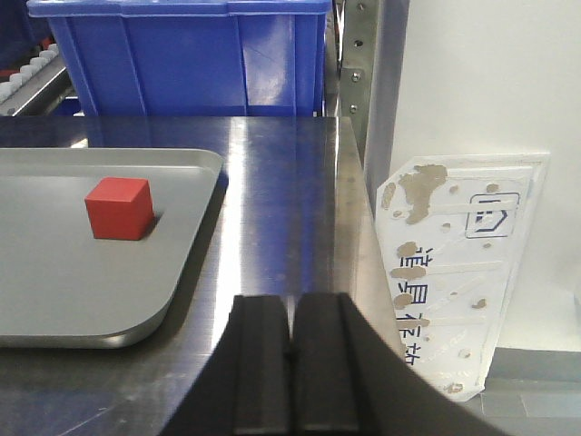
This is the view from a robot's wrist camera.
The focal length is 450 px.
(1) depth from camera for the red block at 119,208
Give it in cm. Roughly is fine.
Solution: Roughly 32 centimetres.
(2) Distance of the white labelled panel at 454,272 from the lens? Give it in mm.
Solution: About 923 millimetres from the camera.
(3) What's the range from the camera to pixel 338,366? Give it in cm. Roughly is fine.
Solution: 8 centimetres from the camera.
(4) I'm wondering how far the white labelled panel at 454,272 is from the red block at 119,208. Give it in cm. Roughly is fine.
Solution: 77 centimetres or so.
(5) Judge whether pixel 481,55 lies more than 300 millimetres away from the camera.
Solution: yes
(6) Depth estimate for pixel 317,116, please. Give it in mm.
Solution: Around 560 millimetres.
